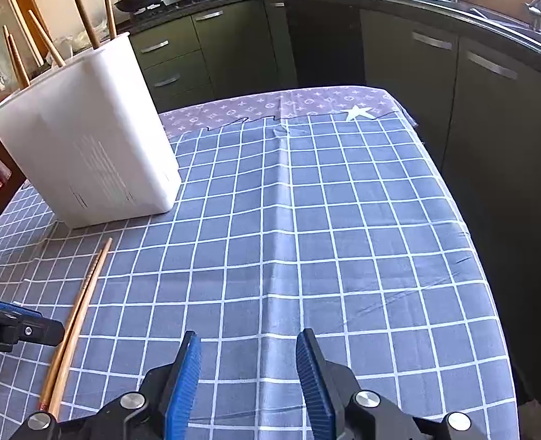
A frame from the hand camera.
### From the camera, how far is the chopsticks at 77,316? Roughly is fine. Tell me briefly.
21 cm, roughly.

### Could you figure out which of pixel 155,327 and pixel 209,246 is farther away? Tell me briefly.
I think pixel 209,246.

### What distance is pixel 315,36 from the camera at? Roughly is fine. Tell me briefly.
117 cm from the camera.

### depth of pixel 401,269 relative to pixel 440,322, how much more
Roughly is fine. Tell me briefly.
It's 3 cm farther away.

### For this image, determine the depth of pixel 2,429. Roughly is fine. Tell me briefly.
14 cm from the camera.

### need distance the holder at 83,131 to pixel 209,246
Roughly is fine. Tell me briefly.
14 cm

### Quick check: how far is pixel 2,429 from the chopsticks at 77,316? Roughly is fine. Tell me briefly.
Just about 13 cm.

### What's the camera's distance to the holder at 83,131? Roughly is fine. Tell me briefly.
Looks like 21 cm.

